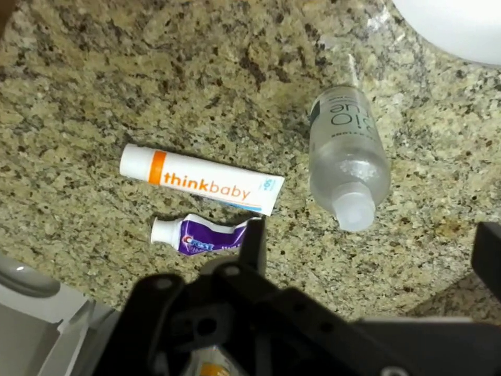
Could a parallel gripper set to 0.9 inches close around the white thinkbaby tube? Return a boolean.

False

How long is the white thinkbaby tube at its longest point?

6.3 inches.

Okay, the white thinkbaby tube versus the bottle at (350, 174): which one's closer to the camera?

The bottle.

